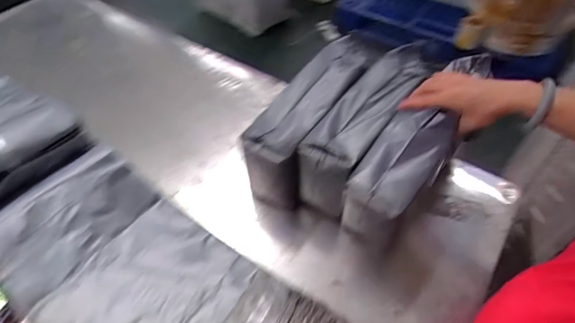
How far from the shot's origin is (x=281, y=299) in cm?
49.8

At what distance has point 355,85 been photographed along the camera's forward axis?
26.60 inches

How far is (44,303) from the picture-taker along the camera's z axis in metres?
0.516

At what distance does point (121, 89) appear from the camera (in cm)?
105.5

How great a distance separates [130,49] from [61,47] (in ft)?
0.590

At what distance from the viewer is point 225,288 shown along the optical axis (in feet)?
1.715

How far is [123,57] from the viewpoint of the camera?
1024 millimetres

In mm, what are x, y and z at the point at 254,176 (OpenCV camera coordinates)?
(-57, 26, 648)

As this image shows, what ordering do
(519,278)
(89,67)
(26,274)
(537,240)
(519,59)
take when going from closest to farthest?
(519,278), (26,274), (537,240), (89,67), (519,59)

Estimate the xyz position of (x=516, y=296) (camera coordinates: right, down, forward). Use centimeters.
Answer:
(17.3, 10.2, 28.1)

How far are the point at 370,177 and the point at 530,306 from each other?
26.7 centimetres

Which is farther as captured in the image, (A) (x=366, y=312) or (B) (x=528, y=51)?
(B) (x=528, y=51)

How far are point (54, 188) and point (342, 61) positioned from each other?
538 mm

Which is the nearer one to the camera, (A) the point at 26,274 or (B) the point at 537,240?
(A) the point at 26,274

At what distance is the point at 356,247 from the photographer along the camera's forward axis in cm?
61.9

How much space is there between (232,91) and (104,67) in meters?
0.396

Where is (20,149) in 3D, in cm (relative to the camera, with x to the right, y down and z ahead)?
(-42.2, -2.0, 59.1)

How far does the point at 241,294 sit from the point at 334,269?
157 mm

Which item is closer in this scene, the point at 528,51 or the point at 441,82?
the point at 441,82

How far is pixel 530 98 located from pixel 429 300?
31.4 cm

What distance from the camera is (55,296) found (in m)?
0.520

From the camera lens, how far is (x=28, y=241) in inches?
21.50

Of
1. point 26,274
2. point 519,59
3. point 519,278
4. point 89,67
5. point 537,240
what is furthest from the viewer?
point 519,59
